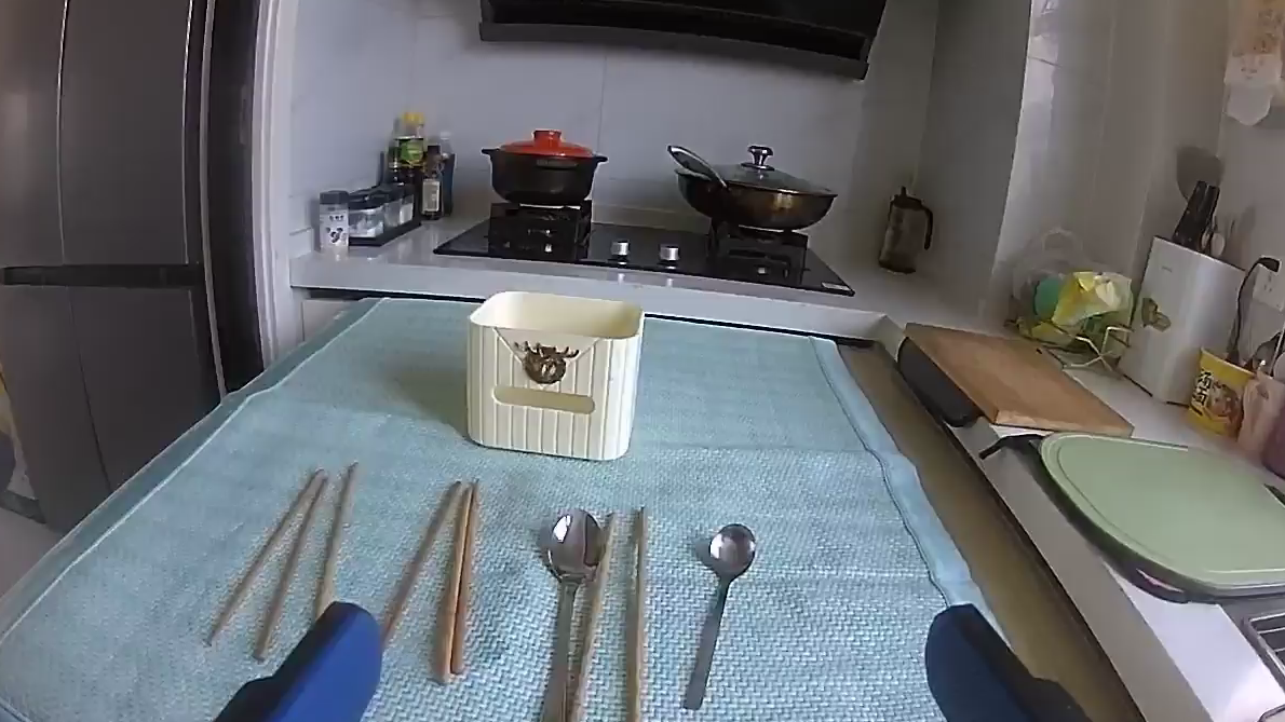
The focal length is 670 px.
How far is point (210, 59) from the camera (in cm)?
81.6
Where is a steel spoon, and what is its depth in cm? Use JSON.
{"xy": [729, 547], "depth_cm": 50.9}
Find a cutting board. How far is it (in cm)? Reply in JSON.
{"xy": [1017, 386], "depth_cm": 72.9}
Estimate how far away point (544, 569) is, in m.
0.481
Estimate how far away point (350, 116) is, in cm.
115.2
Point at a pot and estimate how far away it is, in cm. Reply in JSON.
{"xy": [754, 196], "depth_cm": 114.8}
